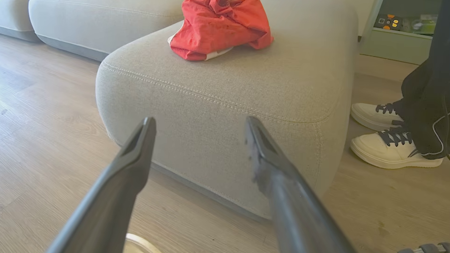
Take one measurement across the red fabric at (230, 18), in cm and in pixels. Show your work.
True size ≈ 18.3 cm
Opposite edges: (181, 28), (264, 12)
Size in the image = √((264 - 181)² + (28 - 12)²) = 85 px
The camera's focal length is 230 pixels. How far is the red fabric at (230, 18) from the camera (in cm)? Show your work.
Distance from the camera = focal length · true size / size in the image = 230 · 18.3 / 85 = 49.5 cm
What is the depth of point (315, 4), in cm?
93.0
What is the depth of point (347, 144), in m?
0.813
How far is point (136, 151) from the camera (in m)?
0.084
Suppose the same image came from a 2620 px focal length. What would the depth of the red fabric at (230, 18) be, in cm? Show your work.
Distance from the camera = focal length · true size / size in the image = 2620 · 18.3 / 85 = 564.1 cm
